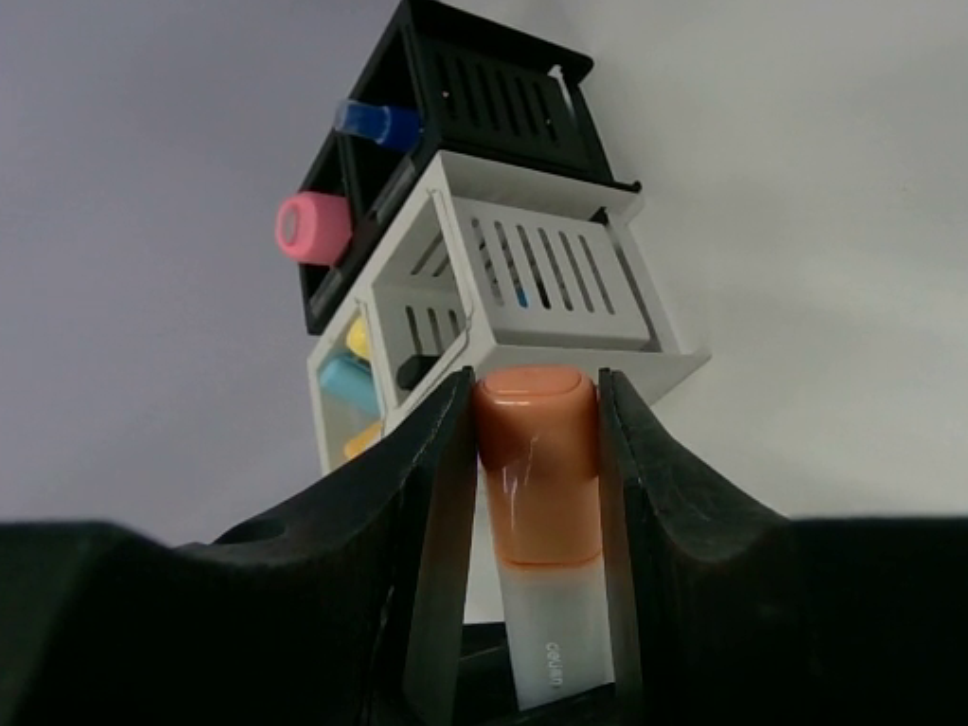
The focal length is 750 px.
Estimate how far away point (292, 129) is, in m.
0.608
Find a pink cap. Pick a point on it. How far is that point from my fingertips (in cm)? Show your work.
Where the fingertips would meet: at (540, 390), depth: about 14.9 cm
Pink cap: at (311, 220), depth: about 42.5 cm
Ahead = object depth - fingertip depth = 42.5 - 14.9 = 27.6 cm
Right of the fingertips: about -14.0 cm
Down from the fingertips: about -6.1 cm
Straight-line distance = sqrt(ahead^2 + right^2 + down^2) = sqrt(27.6^2 + (-14.0)^2 + (-6.1)^2) = 31.5 cm
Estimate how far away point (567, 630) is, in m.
0.159
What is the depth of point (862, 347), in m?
0.306
